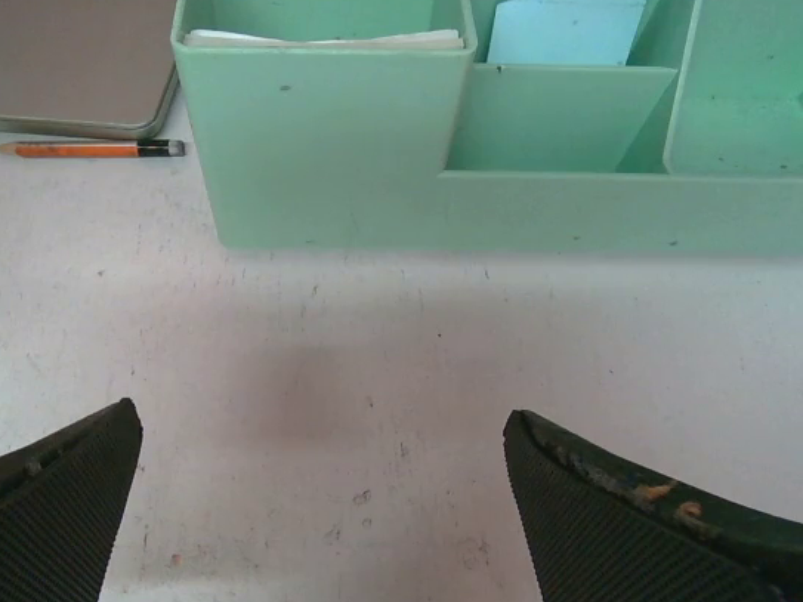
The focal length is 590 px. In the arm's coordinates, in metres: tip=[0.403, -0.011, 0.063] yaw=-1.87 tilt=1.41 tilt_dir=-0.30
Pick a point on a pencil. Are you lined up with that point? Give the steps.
Pencil: pixel (86, 148)
Going straight down, the gripper lands at: (320, 484)
Gap right in the picture ~ -0.107 m
Gap up in the picture ~ 0.146 m
Picture right, in the arm's axes = (cos(yaw), sin(yaw)) = (cos(-1.87), sin(-1.87)) = (-0.295, -0.956)
Picture up, in the arm's axes = (-sin(yaw), cos(yaw)) = (0.956, -0.295)
Move = gap right * picture right + gap up * picture up = -0.107 * (-0.295, -0.956) + 0.146 * (0.956, -0.295) = (0.171, 0.059) m
New position = tip + move = (0.403, -0.011) + (0.171, 0.059) = (0.574, 0.048) m
Length of the move = sqrt(0.171**2 + 0.059**2) = 0.181 m
Lined up (within 0.02 m)? 0.181 >= 0.02, so no
